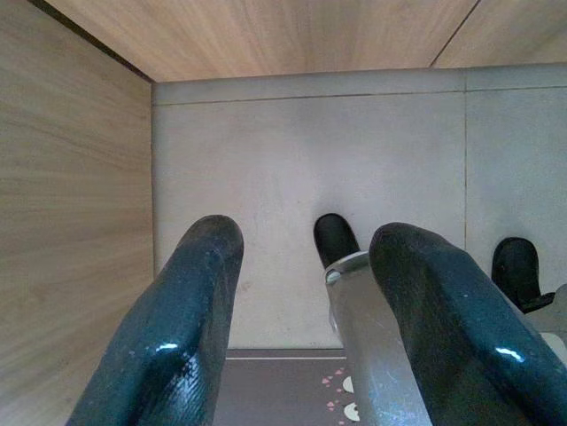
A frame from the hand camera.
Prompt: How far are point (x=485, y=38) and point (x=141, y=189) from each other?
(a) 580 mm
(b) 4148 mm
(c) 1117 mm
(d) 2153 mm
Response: (a) 580 mm

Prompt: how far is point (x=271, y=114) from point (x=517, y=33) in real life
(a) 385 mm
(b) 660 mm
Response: (a) 385 mm

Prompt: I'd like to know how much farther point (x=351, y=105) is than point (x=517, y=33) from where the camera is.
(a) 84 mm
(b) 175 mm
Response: (b) 175 mm

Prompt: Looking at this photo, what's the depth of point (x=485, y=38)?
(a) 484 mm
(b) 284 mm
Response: (a) 484 mm

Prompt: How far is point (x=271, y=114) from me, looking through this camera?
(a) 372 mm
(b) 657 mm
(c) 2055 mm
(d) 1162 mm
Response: (b) 657 mm

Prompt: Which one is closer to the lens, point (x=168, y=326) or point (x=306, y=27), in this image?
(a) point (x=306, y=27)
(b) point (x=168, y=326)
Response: (b) point (x=168, y=326)

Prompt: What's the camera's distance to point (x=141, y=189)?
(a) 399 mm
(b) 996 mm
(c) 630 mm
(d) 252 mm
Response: (c) 630 mm

